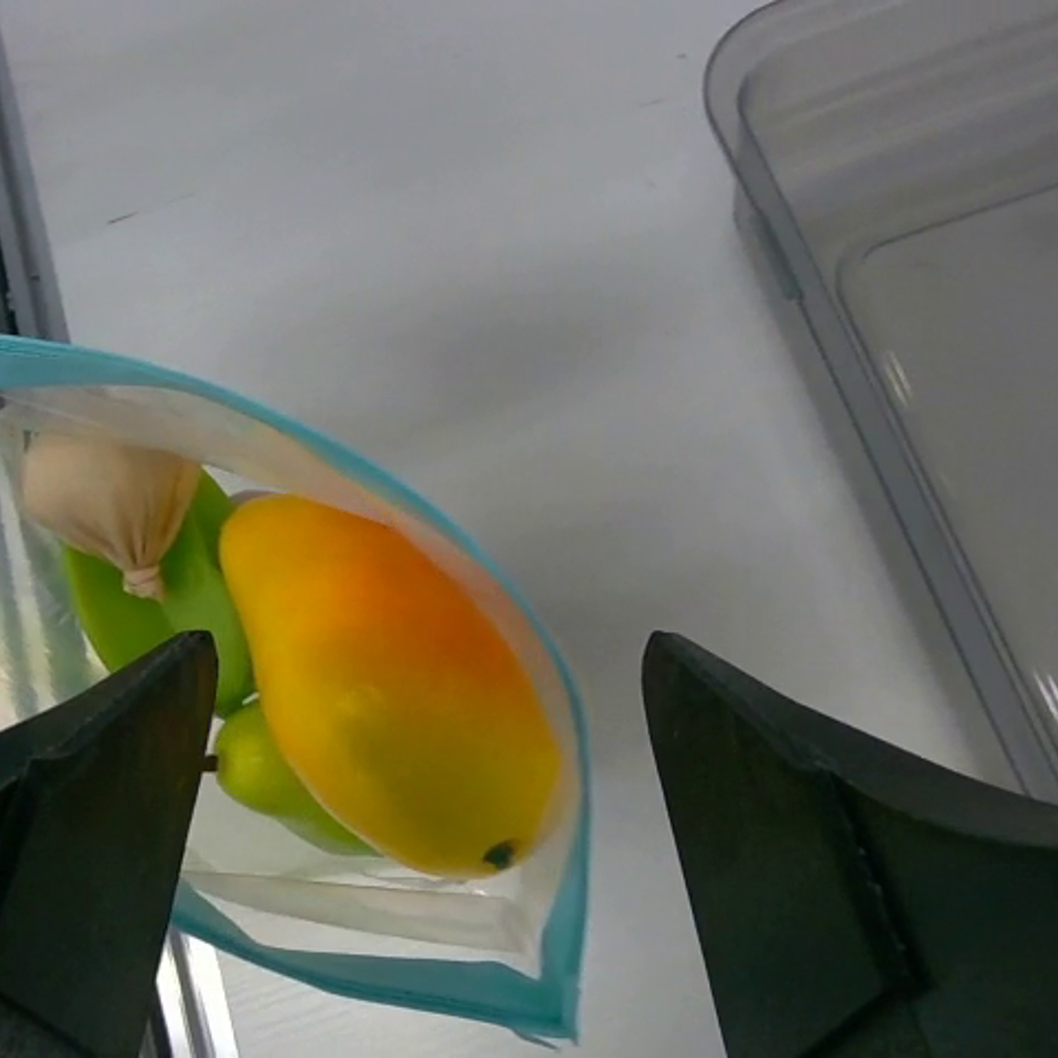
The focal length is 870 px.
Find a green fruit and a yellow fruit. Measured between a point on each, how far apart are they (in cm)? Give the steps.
Green fruit: pixel (258, 781), depth: about 23.3 cm
Yellow fruit: pixel (406, 715), depth: about 18.3 cm
Difference in the image plane: about 5.0 cm
Depth difference = 23.3 - 18.3 = 5.0 cm
Total distance = sqrt(difference in the image plane^2 + depth difference^2) = sqrt(5.0^2 + 5.0^2) = 7.1 cm
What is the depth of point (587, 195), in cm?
41.8
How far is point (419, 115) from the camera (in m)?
0.443
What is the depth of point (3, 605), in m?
0.406
